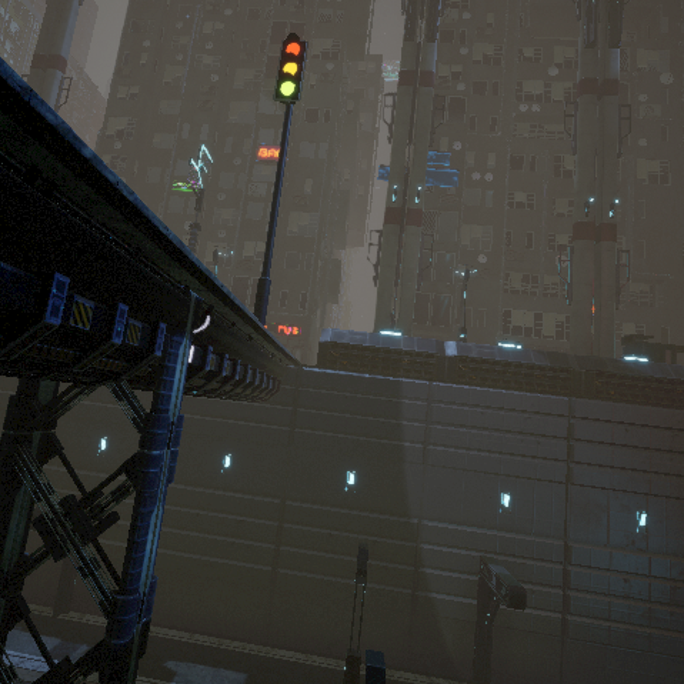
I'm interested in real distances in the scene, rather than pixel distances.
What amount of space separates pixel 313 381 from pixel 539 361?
34.1ft

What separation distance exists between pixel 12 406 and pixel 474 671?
781 inches

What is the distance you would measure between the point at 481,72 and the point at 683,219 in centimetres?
1797

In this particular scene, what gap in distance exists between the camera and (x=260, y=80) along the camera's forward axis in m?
35.6

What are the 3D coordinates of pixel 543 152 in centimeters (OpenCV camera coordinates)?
(1452, -1387, 3425)

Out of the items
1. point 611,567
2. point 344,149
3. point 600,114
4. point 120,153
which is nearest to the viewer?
point 611,567

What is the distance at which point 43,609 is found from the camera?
19.5m

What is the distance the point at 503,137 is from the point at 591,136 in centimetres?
856

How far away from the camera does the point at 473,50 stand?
36.1m

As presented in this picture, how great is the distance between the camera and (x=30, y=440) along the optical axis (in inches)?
321

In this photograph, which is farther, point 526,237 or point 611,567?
point 526,237

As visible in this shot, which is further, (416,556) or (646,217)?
(646,217)

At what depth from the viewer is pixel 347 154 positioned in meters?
43.4

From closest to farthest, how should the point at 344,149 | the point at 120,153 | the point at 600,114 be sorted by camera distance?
1. the point at 600,114
2. the point at 120,153
3. the point at 344,149

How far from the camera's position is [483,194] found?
1345 inches

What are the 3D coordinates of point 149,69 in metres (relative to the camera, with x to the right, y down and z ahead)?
(-15.38, -21.66, 34.76)

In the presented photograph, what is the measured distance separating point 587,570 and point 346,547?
9907 millimetres

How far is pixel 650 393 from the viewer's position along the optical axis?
2136cm

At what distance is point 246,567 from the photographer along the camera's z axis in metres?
19.8

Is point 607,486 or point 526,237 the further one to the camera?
point 526,237

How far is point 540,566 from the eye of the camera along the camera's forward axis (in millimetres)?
19803

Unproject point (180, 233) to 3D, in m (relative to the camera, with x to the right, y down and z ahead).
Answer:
(-11.96, -7.99, 32.64)

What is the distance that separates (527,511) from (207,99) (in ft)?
114
